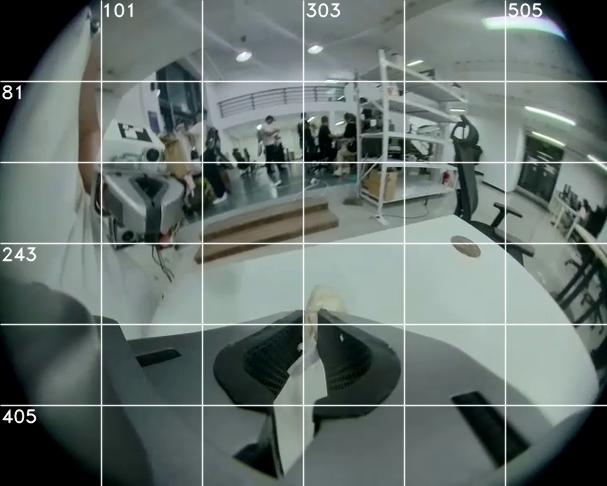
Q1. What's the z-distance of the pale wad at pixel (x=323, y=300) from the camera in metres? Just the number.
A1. 0.12

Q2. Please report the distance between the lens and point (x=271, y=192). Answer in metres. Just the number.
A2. 2.42

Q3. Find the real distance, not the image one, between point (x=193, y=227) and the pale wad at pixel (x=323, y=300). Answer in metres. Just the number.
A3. 2.73

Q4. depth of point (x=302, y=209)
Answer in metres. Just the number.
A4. 1.82

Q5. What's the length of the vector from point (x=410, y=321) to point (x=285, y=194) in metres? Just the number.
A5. 2.34

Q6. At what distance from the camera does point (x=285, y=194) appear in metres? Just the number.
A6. 2.23

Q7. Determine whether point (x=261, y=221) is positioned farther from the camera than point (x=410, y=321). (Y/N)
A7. Y

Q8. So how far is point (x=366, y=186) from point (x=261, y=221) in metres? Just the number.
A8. 1.64

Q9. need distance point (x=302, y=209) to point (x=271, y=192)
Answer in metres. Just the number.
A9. 0.95

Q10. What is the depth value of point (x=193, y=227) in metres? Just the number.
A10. 1.99

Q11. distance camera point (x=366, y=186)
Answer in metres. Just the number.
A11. 2.07

